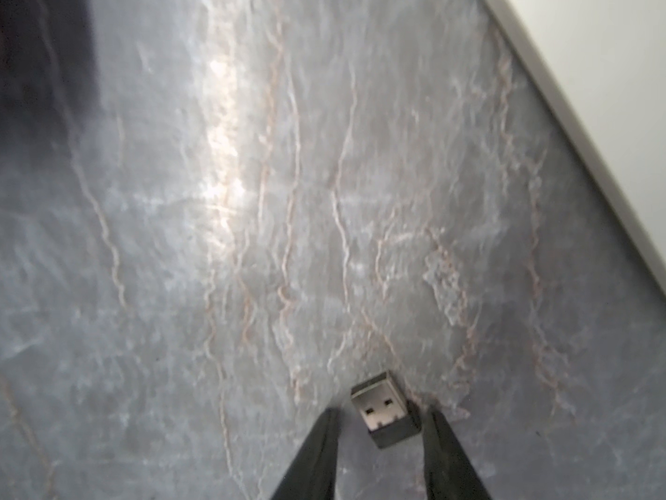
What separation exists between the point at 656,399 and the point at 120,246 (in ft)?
0.499

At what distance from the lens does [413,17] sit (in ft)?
0.197

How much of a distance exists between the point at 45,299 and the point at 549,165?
0.421 ft

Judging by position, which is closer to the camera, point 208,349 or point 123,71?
point 123,71

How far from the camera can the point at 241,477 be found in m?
0.107

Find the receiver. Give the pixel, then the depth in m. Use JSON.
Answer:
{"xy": [385, 417], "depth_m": 0.089}

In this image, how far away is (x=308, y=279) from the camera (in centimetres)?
8.2

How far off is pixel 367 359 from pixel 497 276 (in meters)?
0.041

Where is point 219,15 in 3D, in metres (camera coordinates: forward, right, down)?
(0.066, -0.021, -0.042)

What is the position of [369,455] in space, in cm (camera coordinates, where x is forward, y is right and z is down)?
(9.8, 1.2, 6.0)

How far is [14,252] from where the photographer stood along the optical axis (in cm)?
8.9

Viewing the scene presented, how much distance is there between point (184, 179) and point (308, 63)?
0.121 ft

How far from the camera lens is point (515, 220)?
0.069m

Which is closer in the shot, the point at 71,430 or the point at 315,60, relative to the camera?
the point at 315,60

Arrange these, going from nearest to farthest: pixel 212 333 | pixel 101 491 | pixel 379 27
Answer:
pixel 379 27 → pixel 212 333 → pixel 101 491

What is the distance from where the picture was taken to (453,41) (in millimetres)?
60

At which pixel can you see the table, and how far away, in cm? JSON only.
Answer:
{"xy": [168, 272], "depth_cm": 8.6}

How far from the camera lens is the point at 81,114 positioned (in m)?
0.076

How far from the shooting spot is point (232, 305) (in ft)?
0.284
